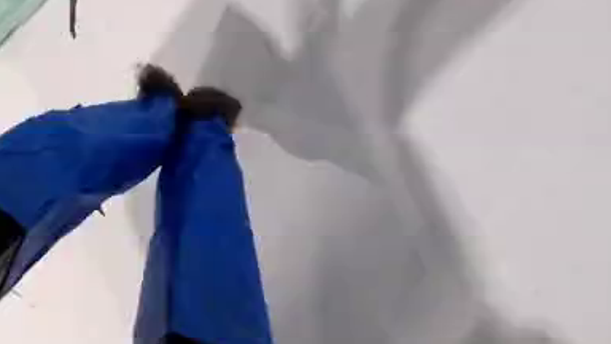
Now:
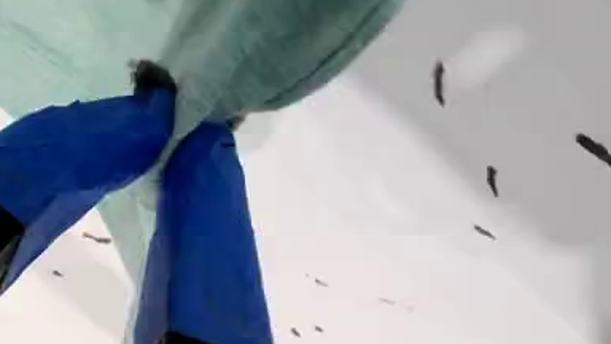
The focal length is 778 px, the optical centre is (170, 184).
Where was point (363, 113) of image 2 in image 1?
[10, 62]
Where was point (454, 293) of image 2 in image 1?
[65, 304]
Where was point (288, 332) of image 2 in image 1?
out of view
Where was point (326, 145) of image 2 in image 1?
out of view
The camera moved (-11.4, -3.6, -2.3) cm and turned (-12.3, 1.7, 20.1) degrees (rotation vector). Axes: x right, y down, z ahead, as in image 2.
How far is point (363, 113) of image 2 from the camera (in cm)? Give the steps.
Match in image 1: (10, 62)
Lens distortion: small
With the camera's turn undone = (10, 62) rotated by (12.3, -1.7, -20.1) degrees = (-87, -44)
Parallax in x = -87 - 363 = -450 px
Pixels from centre = -87 - 170 = -257 px
Depth = (focal length * move right - pixels from centre * move ahead) / parallax = (778 * (-11.4) - (-257) * (-2.3)) / (-450) = (-8869.2 - 591.1) / (-450) = -9460.3 / (-450) = 21.0 cm
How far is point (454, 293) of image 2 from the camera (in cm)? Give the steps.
Match in image 1: (65, 304)
Lens distortion: small
With the camera's turn undone = (65, 304) rotated by (12.3, -1.7, -20.1) degrees = (62, 172)
Parallax in x = 62 - 454 = -392 px
Pixels from centre = 62 - 170 = -108 px
Depth = (focal length * move right - pixels from centre * move ahead) / parallax = (778 * (-11.4) - (-108) * (-2.3)) / (-392) = (-8869.2 - 248.4) / (-392) = -9117.6 / (-392) = 23.3 cm
